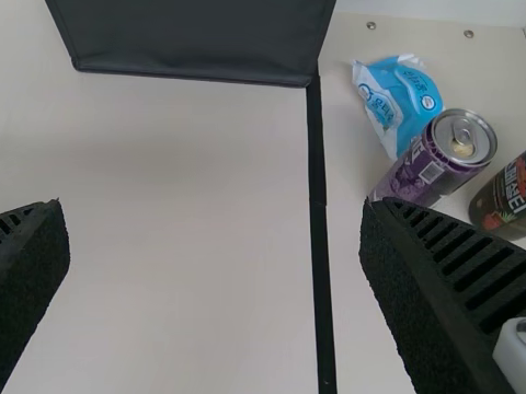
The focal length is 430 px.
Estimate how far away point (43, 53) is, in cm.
53.0
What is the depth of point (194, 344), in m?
0.404
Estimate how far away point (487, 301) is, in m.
0.074
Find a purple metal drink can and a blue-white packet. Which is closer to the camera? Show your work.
Purple metal drink can: pixel (457, 145), depth ~ 33.9 cm
Blue-white packet: pixel (401, 96), depth ~ 47.0 cm
Compare the depths: 33.9 < 47.0
Closer: purple metal drink can
